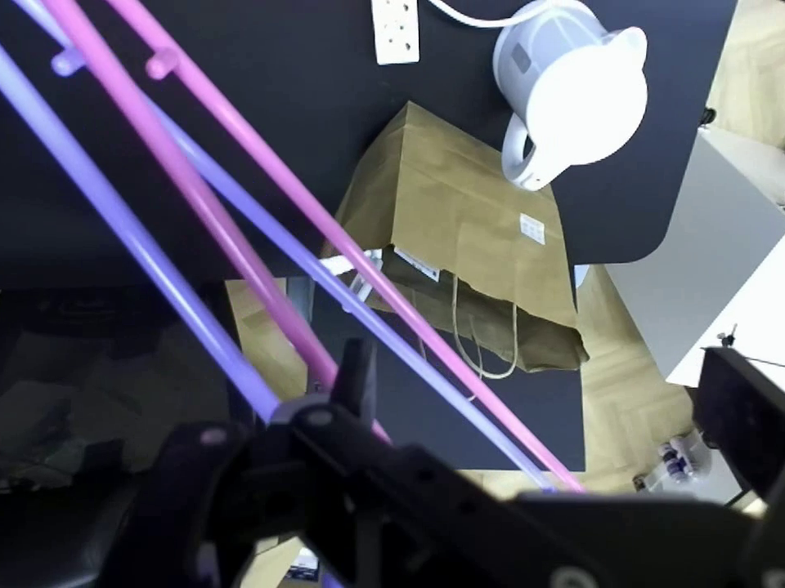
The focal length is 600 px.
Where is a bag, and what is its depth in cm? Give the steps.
Position in the image: (464, 231)
Opposite edges: (376, 139), (587, 356)
Span in pixels = √((587 − 376)² + (356 − 139)²) = 303 px
Actual span ≈ 35.9 cm
Depth = focal length × actual span / span in pixels = 600 × 35.9 / 303 = 71.1 cm
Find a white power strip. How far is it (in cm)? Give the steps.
Position in the image: (392, 37)
Opposite edges: (374, 32), (418, 31)
Span in pixels = √((418 − 374)² + (32 − 31)²) = 44 px
Actual span ≈ 5.0 cm
Depth = focal length × actual span / span in pixels = 600 × 5.0 / 44 = 68.2 cm
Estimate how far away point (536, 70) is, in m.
0.61
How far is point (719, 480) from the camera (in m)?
2.30
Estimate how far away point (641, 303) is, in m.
1.59
